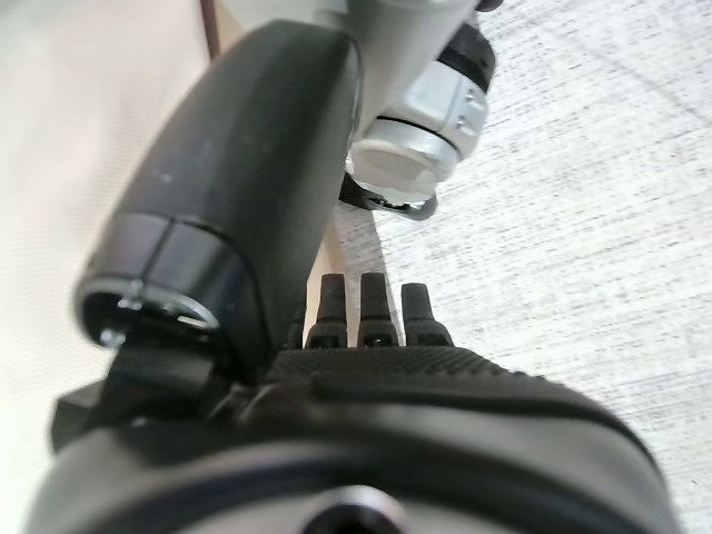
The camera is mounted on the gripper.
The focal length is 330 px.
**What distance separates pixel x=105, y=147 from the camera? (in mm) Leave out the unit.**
346

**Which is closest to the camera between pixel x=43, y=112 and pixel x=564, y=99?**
pixel x=43, y=112

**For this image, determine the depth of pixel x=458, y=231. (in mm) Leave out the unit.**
549

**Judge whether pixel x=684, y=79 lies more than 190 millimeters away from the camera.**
yes

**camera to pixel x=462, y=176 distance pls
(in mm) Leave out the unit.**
541

